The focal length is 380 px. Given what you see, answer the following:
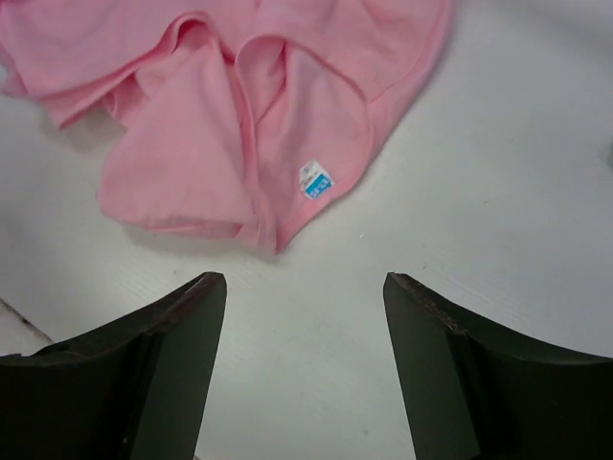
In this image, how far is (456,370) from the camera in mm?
79

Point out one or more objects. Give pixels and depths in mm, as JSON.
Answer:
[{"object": "shirt", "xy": [261, 211], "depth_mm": 275}]

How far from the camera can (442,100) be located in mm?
297

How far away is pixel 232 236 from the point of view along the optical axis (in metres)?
0.296

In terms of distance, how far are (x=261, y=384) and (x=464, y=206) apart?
20.7cm

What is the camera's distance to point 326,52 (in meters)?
0.306

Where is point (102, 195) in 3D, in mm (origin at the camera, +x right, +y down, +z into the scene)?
(-145, -24, 272)

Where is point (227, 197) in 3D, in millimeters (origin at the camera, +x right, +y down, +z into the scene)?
(-51, -21, 257)

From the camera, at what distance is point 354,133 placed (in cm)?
30.1

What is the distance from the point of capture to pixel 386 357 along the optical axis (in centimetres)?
28.2

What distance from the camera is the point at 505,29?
0.974 feet

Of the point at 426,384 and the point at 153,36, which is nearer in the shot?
the point at 426,384

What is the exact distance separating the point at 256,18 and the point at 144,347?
11.42 inches

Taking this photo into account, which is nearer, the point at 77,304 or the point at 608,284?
the point at 608,284

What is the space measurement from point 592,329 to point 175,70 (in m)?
0.363

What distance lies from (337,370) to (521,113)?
0.243m

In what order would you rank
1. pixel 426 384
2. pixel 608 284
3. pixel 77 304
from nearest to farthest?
1. pixel 426 384
2. pixel 608 284
3. pixel 77 304

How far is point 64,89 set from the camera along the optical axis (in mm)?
290
